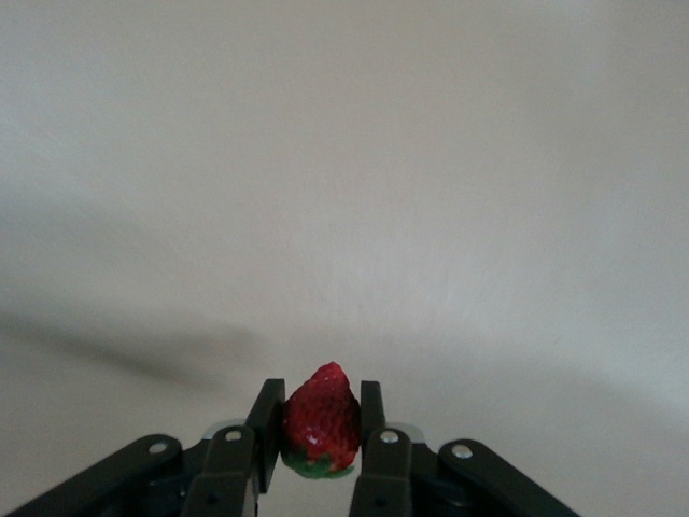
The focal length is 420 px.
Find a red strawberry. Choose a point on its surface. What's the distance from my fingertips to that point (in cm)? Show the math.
Where the fingertips would meet: pixel (321, 420), depth ≈ 16.4 cm
Red strawberry: pixel (321, 424), depth ≈ 13.2 cm
Forward = object depth − fingertip depth = 13.2 − 16.4 = -3.2 cm
Right of the fingertips ≈ 0.2 cm
Down from the fingertips ≈ -1.1 cm
Straight-line distance = √(forward² + right² + down²) = √((-3.2)² + 0.2² + (-1.1)²) = 3.4 cm
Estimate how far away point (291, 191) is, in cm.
24.7
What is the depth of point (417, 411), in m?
0.28
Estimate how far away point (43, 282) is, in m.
0.21
